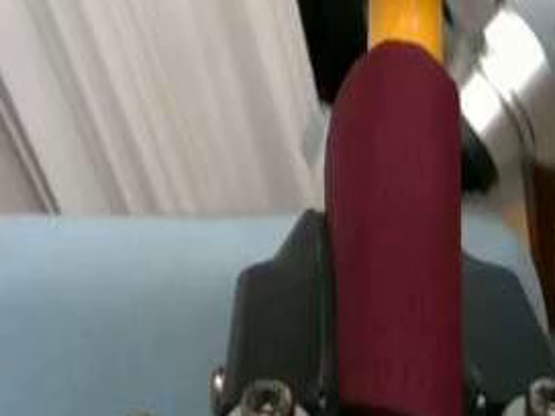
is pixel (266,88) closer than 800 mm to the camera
No.
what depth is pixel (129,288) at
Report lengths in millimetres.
Roughly 741 mm from the viewpoint.
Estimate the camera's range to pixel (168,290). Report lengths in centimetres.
73.7 cm, roughly.
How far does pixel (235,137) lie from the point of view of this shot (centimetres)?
Close to 124.2 cm.
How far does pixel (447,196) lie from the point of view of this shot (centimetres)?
11.9 cm or so.
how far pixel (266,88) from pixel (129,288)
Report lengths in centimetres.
It's about 53.4 cm.
